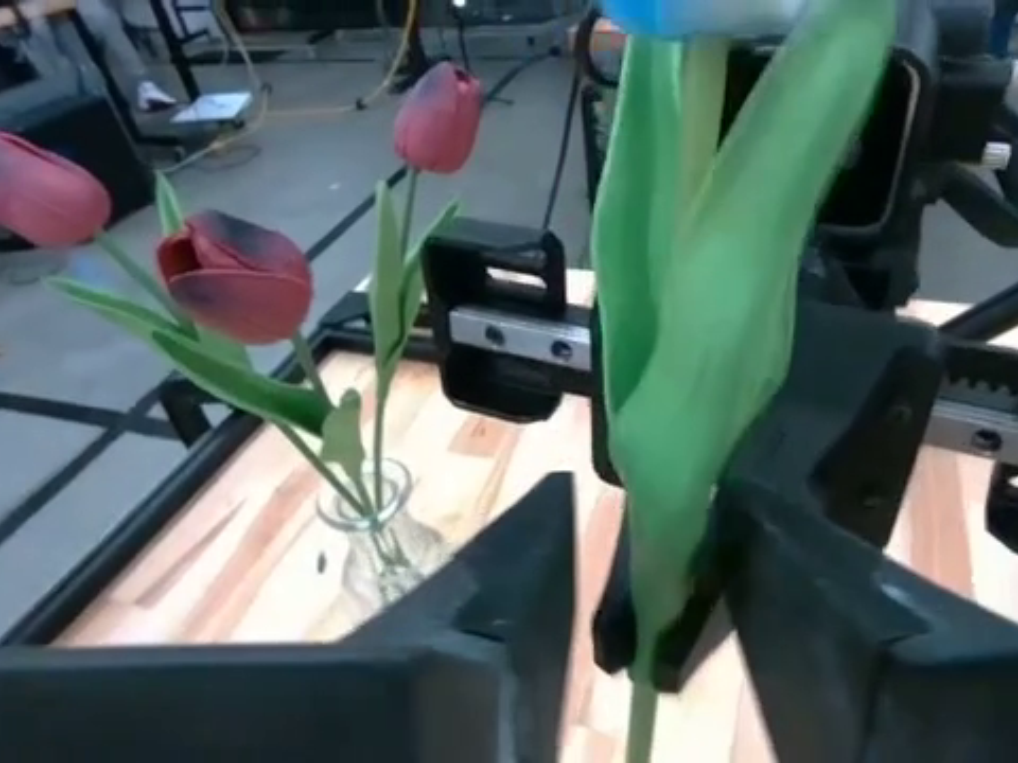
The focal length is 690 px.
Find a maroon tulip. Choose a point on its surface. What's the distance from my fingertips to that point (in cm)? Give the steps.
Where the fingertips would meet: pixel (647, 508), depth ≈ 11.0 cm
Maroon tulip: pixel (234, 272), depth ≈ 19.6 cm
Ahead = object depth - fingertip depth = 19.6 - 11.0 = 8.6 cm
Right of the fingertips ≈ -11.1 cm
Down from the fingertips ≈ -5.2 cm
Total distance = √(ahead² + right² + down²) = √(8.6² + (-11.1)² + (-5.2)²) = 15.0 cm
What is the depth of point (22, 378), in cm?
210.0
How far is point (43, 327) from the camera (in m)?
2.31
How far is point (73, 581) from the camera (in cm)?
48.3
